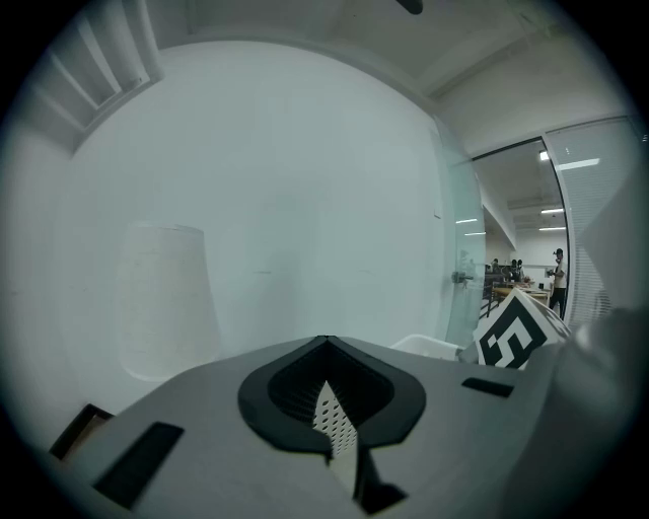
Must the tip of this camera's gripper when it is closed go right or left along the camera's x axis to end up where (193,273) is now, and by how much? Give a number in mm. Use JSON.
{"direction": "left", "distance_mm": 171}

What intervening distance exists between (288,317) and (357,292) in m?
0.311

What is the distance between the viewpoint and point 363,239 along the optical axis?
667 mm

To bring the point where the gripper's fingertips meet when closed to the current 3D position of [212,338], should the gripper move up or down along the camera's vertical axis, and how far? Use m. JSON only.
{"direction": "down", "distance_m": 0.056}

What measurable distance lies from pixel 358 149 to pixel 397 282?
0.706 metres

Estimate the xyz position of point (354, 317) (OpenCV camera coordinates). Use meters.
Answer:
(0.135, 0.257, 0.654)

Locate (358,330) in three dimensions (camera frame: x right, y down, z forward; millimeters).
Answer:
(158, 327, 664)

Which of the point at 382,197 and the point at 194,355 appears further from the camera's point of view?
the point at 382,197

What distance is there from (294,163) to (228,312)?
24.37 inches

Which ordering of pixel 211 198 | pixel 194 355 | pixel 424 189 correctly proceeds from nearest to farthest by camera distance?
pixel 194 355
pixel 211 198
pixel 424 189

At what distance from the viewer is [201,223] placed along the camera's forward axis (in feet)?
1.438

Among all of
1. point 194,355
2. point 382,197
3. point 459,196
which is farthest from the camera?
point 459,196

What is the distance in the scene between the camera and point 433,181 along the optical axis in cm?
89.4

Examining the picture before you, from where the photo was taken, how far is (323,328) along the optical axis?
0.600 meters

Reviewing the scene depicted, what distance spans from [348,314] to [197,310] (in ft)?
1.907

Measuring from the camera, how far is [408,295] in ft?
2.575

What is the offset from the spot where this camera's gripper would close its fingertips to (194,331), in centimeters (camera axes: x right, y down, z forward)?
(-16.7, 3.4, 3.4)

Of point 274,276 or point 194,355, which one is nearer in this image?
point 194,355

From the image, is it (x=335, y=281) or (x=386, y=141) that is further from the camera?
(x=386, y=141)

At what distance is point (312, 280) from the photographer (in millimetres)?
585

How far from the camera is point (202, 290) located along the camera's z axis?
0.558ft

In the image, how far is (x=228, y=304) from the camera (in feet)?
1.556

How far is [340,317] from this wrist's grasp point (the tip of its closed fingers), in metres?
0.556

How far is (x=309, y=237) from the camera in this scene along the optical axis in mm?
579

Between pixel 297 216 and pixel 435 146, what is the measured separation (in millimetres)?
1367

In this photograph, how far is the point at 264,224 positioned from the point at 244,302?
28.6 centimetres

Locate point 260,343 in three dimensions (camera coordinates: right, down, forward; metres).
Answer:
(-0.240, 0.310, 0.509)
